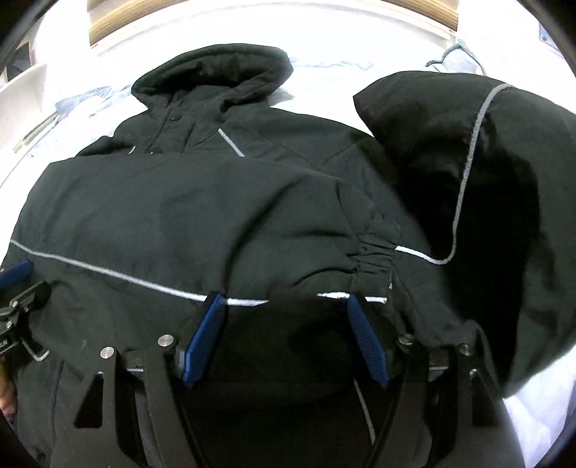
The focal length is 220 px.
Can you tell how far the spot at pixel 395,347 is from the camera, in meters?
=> Estimated at 0.068 meters.
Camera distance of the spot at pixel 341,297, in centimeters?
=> Looks like 11.2 centimeters.
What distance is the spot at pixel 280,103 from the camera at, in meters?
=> Approximately 0.291 meters.
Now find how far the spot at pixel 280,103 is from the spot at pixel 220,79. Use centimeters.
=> 12.0 centimeters or so.
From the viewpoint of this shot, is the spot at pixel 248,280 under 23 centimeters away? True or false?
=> True.
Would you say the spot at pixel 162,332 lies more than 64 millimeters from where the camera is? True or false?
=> True.
